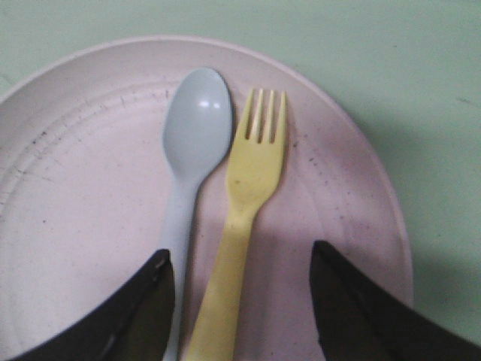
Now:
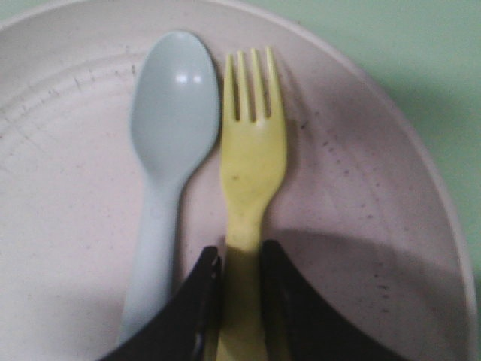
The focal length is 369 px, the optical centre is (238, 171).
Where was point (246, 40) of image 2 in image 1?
[255, 78]
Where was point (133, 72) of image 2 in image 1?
[166, 96]
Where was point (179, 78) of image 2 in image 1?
[202, 103]
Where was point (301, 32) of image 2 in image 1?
[297, 76]
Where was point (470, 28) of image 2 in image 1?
[427, 80]
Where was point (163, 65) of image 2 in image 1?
[191, 92]
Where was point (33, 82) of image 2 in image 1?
[88, 98]
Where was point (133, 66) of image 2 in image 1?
[167, 91]
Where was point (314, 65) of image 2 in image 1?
[305, 100]
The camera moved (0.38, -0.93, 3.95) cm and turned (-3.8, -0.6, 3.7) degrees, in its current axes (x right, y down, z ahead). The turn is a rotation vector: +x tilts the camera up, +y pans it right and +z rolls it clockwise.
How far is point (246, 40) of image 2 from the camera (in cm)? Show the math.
Match in image 1: (255, 78)
Lens distortion: small
With the camera's turn undone = (255, 78) rotated by (3.8, 0.6, -3.7) degrees = (252, 50)
Shift in y = 50 − 40 = 10 px
Pixels from centre = 50 − 171 = -121 px
Depth = (focal length × move down − pixels from centre × move ahead) / shift = (369 × (-0.93) − (-121) × 3.95) / 10 = (-343.17 − (-477.95)) / 10 = 134.78 / 10 = 13.5 cm
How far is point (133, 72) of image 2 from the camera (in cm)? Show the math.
Match in image 1: (166, 96)
Lens distortion: small
With the camera's turn undone = (166, 96) rotated by (3.8, 0.6, -3.7) degrees = (163, 75)
Shift in x = 163 − 133 = 30 px
Pixels from centre = 163 − 238 = -75 px
Depth = (focal length × move right − pixels from centre × move ahead) / shift = (369 × 0.38 − (-75) × 3.95) / 30 = (140.22 − (-296.25)) / 30 = 436.47 / 30 = 14.5 cm
